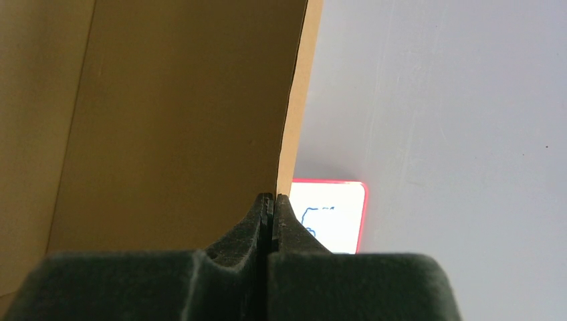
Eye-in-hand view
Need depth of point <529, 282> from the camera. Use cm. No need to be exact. 46 cm or so.
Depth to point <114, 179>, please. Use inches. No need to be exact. I'd estimate 8 in.
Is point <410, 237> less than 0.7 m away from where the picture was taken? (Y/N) Y.
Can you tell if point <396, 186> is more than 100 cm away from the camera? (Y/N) N.
